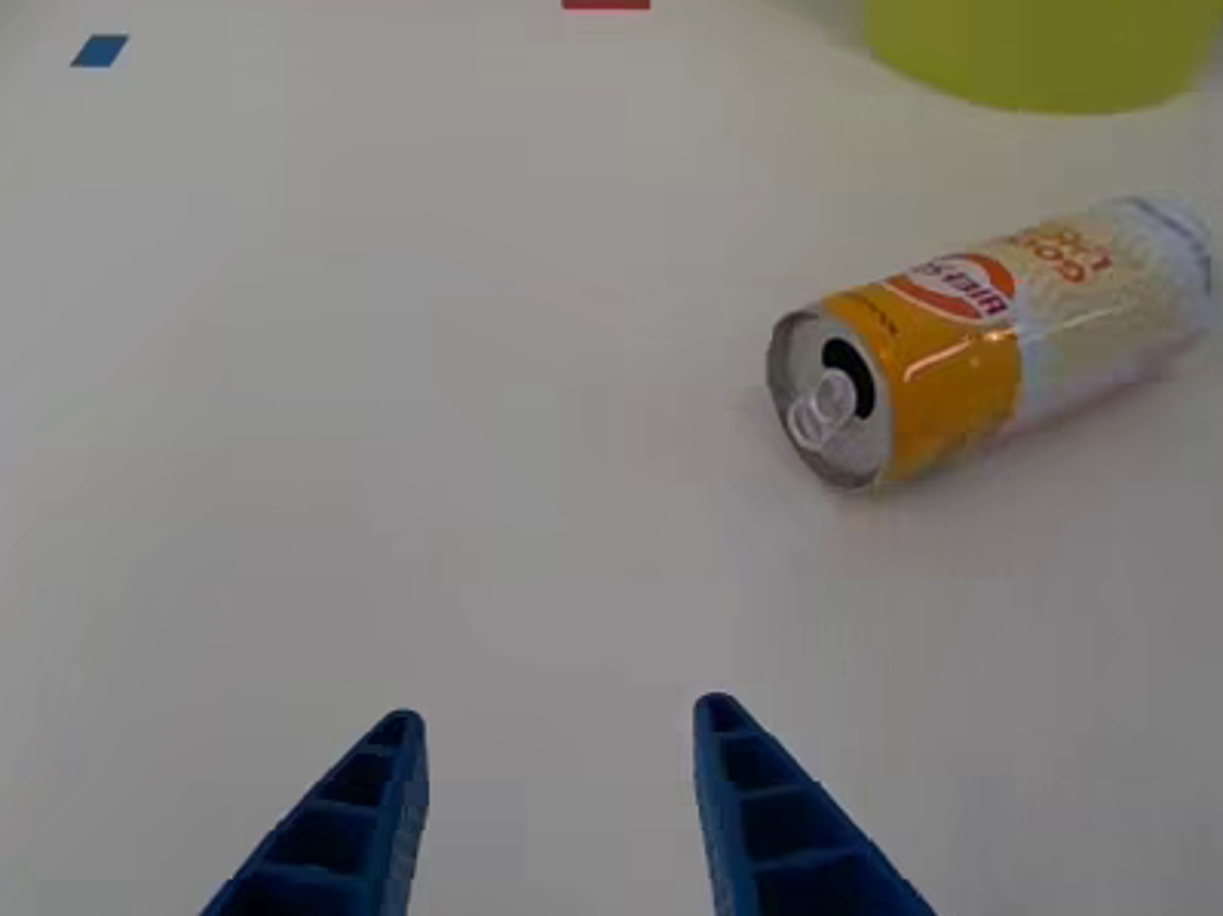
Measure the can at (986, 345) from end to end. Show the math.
Physical size ≈ 13.2 cm
Edge pixels: (783, 417), (1208, 268)
Apparent size = √((1208 − 783)² + (417 − 268)²) = 450 px
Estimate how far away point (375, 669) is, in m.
0.283
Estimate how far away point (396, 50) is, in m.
0.569
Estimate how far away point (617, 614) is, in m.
0.297
